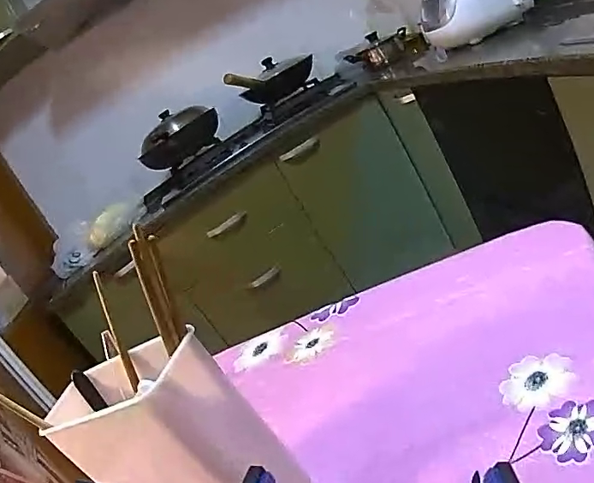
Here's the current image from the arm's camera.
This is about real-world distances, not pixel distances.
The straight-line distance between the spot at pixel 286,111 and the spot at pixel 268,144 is 24 cm.
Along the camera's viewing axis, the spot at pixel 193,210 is 166 cm out.
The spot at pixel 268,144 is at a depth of 167 cm.
